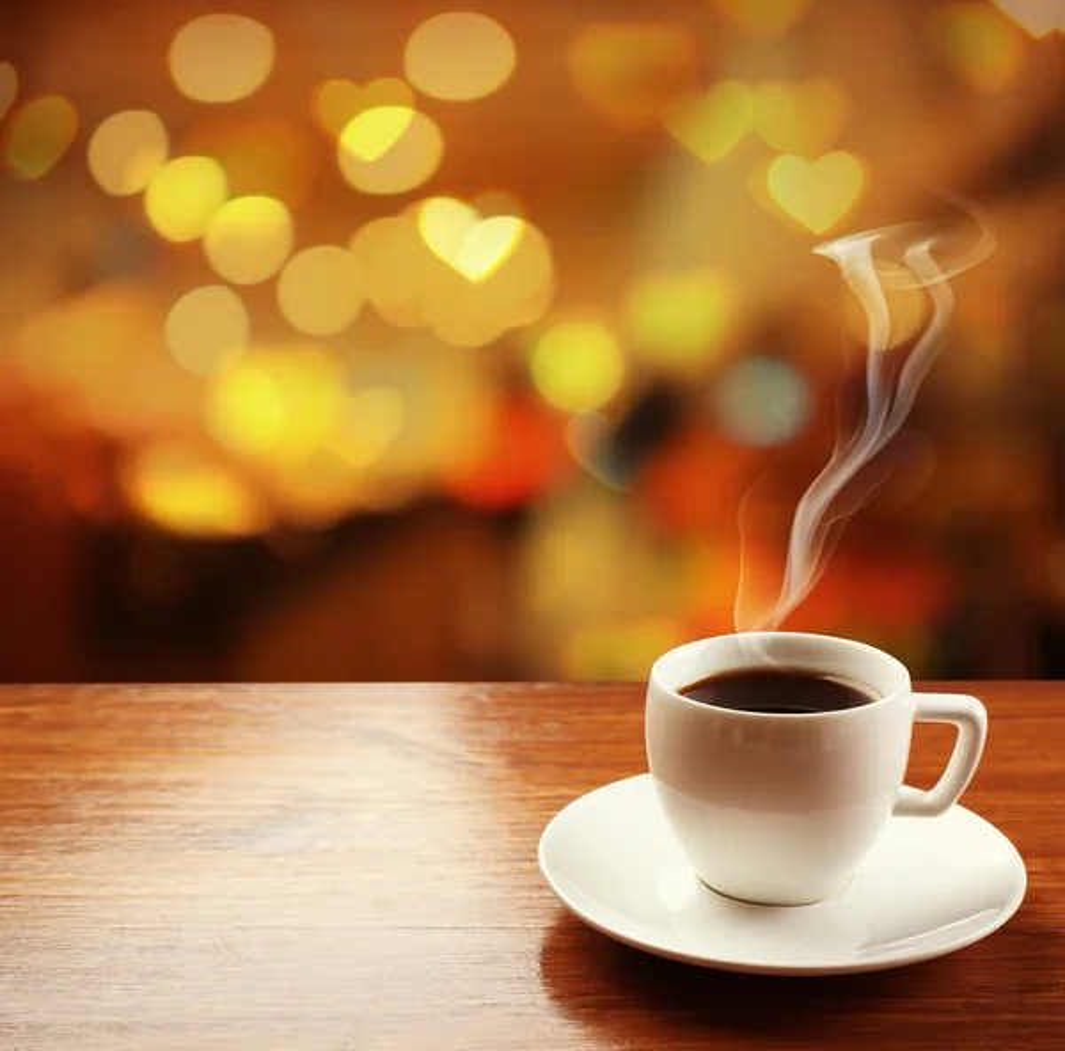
> How wide is the white coffee cup at (792,764), for grasping purposes (cm)? No need to be exact.
Close to 8 cm.
> What's your best estimate of how long the cup rim at (785,714) is (cm)? No need to be exact.
Approximately 8 cm.
> Compute the real length of the white saucer at (820,938). Report lengths in cm. No need to be exact.
15 cm, roughly.
> Give your best guess for how wide the cup and saucer set at (788,821) is. Report lengths in cm. No need to be exact.
I'd estimate 14 cm.
